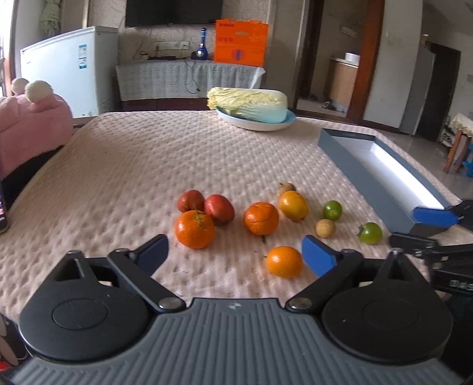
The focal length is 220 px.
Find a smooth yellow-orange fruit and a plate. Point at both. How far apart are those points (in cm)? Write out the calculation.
Smooth yellow-orange fruit: pixel (293, 205), depth ≈ 25.4 cm
Plate: pixel (248, 125), depth ≈ 47.1 cm
Offset across the image ≈ 16.0 cm
Depth offset = 47.1 - 25.4 = 21.7 cm
Distance = sqrt(offset across the image^2 + depth offset^2) = sqrt(16.0^2 + 21.7^2) = 27.0 cm
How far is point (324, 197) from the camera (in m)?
0.312
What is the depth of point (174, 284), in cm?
17.8
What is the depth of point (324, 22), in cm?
264.6
